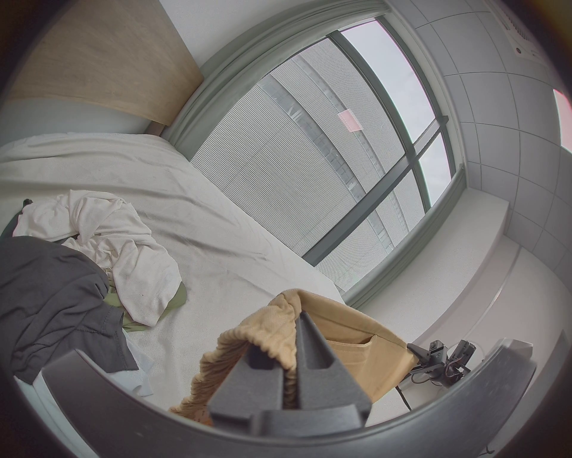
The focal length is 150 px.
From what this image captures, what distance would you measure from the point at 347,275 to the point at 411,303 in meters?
0.872

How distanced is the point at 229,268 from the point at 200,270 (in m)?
0.116

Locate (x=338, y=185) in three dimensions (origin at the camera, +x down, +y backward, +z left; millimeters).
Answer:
(-391, -1324, -482)

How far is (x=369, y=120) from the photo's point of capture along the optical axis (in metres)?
1.112

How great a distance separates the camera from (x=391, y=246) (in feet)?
5.381

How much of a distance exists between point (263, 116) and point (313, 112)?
39.9 cm

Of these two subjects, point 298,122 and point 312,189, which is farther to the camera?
point 312,189

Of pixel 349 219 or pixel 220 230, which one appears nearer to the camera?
pixel 220 230

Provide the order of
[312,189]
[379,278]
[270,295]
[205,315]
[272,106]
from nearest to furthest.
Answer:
[205,315]
[270,295]
[272,106]
[312,189]
[379,278]

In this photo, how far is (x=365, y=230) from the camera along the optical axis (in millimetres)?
1456

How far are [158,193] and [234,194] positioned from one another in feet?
2.406

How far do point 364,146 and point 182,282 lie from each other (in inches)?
62.62

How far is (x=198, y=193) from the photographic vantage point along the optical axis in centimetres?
67.0

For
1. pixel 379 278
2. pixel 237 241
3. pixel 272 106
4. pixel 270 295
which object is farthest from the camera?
pixel 379 278

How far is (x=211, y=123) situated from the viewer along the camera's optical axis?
2.635 feet

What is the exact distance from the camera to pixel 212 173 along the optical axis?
1035 mm

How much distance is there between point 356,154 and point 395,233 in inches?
40.56

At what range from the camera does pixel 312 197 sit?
4.305 ft

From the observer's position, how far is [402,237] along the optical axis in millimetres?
1632

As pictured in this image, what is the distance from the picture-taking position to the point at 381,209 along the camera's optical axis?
140.6 cm

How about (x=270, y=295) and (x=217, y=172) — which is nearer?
(x=270, y=295)

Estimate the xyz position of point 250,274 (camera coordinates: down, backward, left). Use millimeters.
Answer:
(161, -532, 126)

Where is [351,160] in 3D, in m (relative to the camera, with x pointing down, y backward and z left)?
(-0.613, -1.250, -0.599)
